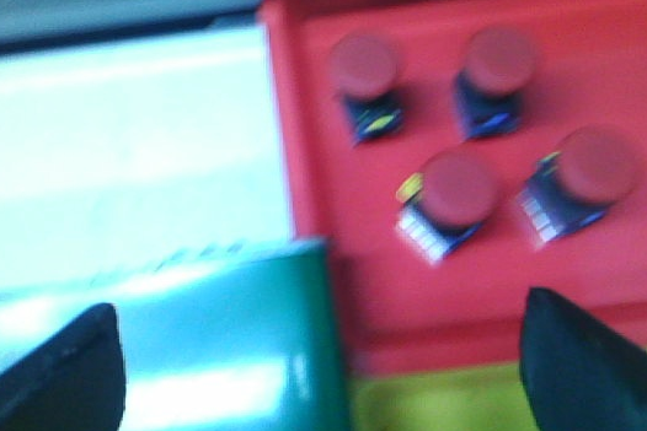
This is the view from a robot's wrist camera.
[request] Let me know the depth of the red button seen at (460, 184).
[reply] Around 284 mm.
[request] Is the red button seen at (460, 184)'s width under 80 mm? (yes/no)
[reply] Yes
